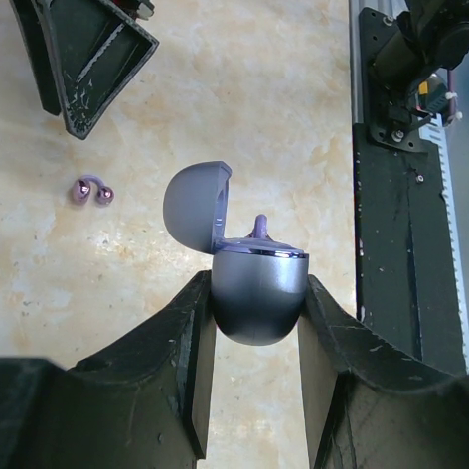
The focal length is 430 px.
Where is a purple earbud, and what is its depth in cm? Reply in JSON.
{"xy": [79, 191], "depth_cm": 31.8}
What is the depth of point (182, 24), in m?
0.42
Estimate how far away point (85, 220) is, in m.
0.32
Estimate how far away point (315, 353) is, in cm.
8.1
